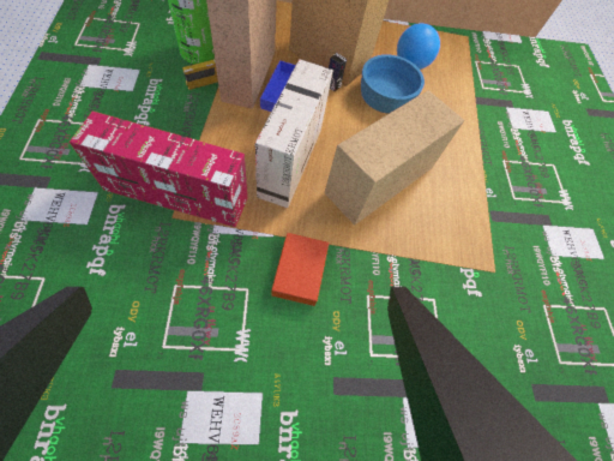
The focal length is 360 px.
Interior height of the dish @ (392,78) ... 3 cm
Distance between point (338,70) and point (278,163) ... 23 cm
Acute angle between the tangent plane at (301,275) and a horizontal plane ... 0 deg
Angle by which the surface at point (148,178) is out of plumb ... 0 deg
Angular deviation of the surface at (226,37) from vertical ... 0 deg
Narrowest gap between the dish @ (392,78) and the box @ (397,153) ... 5 cm
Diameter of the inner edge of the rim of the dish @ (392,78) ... 8 cm
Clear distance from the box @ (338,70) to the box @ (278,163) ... 8 cm
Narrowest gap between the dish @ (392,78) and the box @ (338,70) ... 3 cm
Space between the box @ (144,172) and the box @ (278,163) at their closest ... 1 cm
